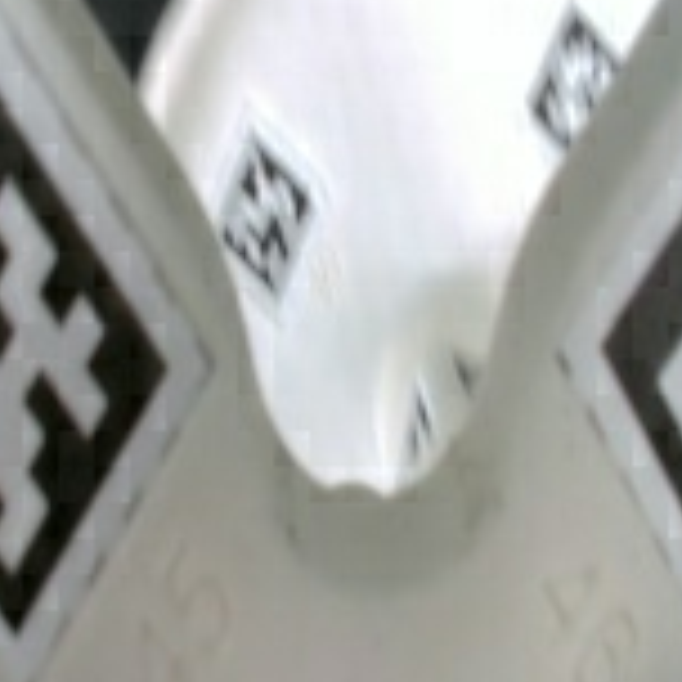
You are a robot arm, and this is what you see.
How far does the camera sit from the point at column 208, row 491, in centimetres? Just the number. 6.2
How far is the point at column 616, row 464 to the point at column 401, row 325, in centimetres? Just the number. 14.3
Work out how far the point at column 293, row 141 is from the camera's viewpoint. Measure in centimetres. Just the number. 19.5
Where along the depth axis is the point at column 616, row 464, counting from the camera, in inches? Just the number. 2.5
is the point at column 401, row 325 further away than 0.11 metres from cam yes
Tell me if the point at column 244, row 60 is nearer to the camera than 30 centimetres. yes
